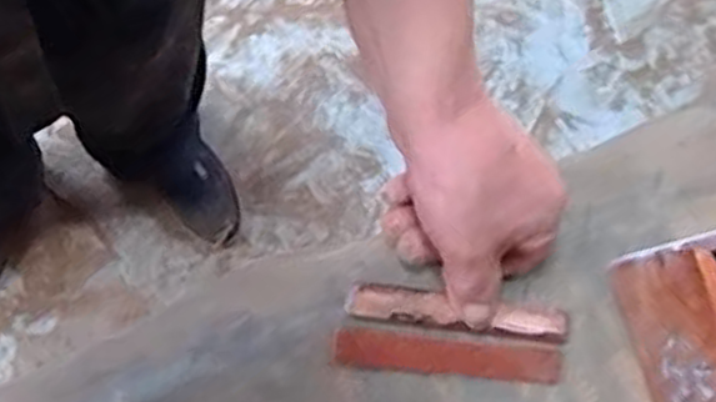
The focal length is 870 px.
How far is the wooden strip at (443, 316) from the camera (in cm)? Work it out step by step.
Endpoints: (347, 300), (568, 325)
Physical size ≈ 11.7 cm
Size in pixels = sqrt((568 - 347)^2 + (325 - 300)^2) = 222 px
Distance = focal length * physical size / size in pixels = 870 * 11.7 / 222 = 45.9 cm
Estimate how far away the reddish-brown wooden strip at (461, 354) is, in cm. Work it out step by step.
Endpoints: (334, 343), (561, 362)
Physical size ≈ 12.0 cm
Size in pixels = sqrt((561 - 334)^2 + (362 - 343)^2) = 228 px
Distance = focal length * physical size / size in pixels = 870 * 12.0 / 228 = 45.8 cm
